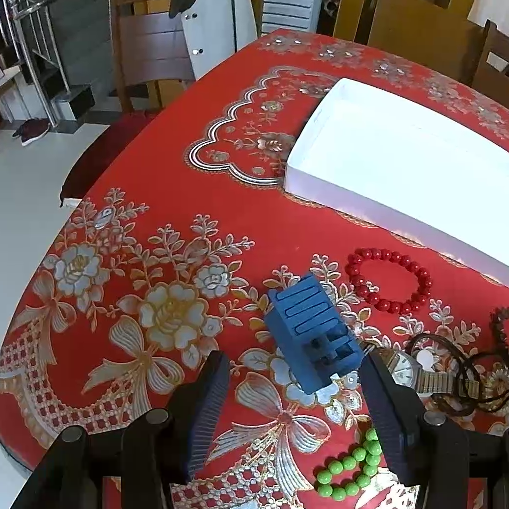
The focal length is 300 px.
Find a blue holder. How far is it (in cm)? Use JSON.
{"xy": [304, 322], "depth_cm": 16.4}
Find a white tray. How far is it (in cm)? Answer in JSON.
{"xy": [375, 156], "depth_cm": 29.6}
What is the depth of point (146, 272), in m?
0.215
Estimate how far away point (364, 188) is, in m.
0.272
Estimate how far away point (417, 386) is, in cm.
19.0
